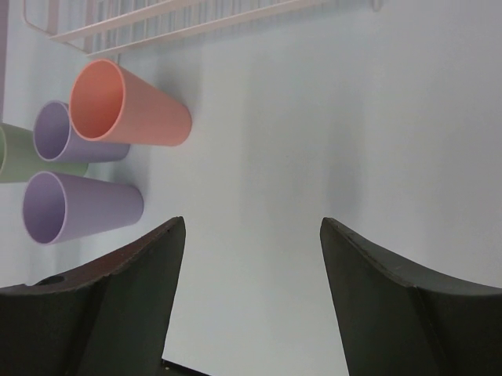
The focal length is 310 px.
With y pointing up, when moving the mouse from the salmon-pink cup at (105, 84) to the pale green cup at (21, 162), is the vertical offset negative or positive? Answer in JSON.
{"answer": "negative"}
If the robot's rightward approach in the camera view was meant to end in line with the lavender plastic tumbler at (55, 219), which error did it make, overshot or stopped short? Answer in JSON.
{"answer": "overshot"}
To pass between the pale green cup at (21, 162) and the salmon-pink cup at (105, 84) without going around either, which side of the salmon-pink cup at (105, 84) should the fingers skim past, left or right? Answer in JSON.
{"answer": "left"}
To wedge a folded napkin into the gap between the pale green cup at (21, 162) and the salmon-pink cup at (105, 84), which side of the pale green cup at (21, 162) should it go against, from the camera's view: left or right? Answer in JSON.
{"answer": "right"}
